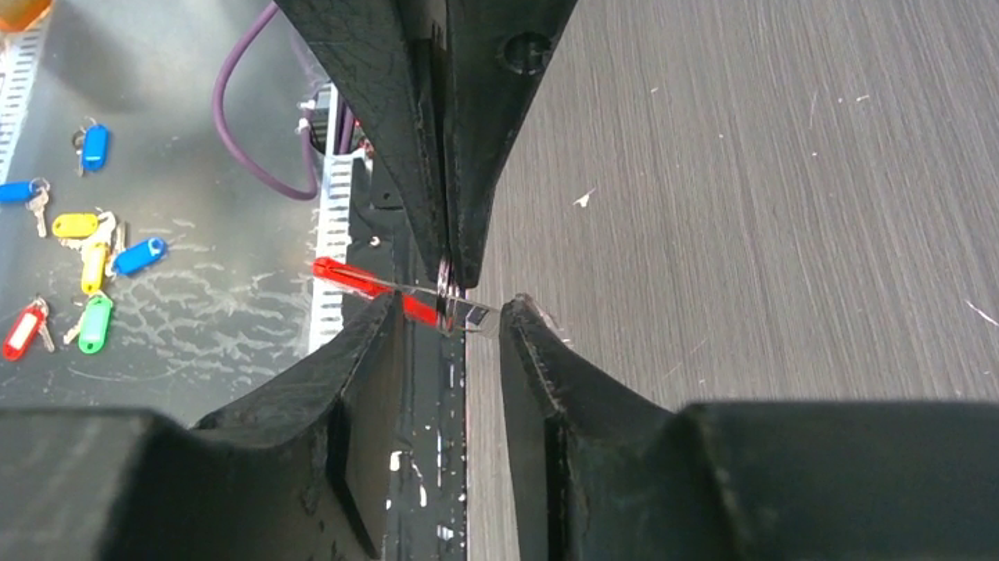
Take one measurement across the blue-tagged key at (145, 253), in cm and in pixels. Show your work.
Real size ≈ 4.9 cm
Edge pixels: (114, 269), (165, 244)
Size in pixels = sqrt((165 - 114)^2 + (269 - 244)^2) = 57 px
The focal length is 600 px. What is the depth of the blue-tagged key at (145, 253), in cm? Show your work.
Distance from the camera = focal length * real size / size in pixels = 600 * 4.9 / 57 = 51.6 cm
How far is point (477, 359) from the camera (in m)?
0.47
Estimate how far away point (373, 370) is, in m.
0.10
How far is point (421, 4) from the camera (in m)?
0.10
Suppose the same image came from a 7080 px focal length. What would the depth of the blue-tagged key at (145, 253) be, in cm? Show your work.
Distance from the camera = focal length * real size / size in pixels = 7080 * 4.9 / 57 = 608.6 cm
